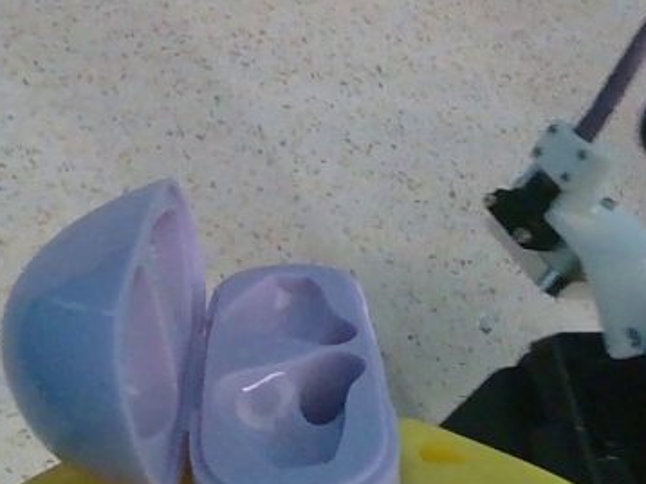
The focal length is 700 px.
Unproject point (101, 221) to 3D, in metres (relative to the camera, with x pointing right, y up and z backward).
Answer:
(-0.024, 0.002, -0.075)

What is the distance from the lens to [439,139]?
38.3 centimetres

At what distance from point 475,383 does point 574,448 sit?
0.132 metres

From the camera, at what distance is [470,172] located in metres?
0.379

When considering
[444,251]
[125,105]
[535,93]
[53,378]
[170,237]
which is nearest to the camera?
[53,378]

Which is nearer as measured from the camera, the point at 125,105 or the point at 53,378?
the point at 53,378

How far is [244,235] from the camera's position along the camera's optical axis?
31.7 cm

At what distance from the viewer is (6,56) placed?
0.318 metres

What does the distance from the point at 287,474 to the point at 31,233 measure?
0.252 metres

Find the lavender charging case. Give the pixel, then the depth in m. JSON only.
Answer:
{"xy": [296, 419], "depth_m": 0.075}

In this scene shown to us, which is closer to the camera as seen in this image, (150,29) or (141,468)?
(141,468)

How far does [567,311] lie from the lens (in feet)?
1.174

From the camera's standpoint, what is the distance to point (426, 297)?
334 mm

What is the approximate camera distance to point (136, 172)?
31.3 cm

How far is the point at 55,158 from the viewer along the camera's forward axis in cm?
30.3

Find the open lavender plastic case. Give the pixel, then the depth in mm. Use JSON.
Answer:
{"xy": [284, 461], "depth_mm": 68}

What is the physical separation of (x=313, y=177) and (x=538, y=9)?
0.232 metres

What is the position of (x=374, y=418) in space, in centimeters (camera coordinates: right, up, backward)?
(0.5, -1.7, -7.0)

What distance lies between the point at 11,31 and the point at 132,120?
0.074m
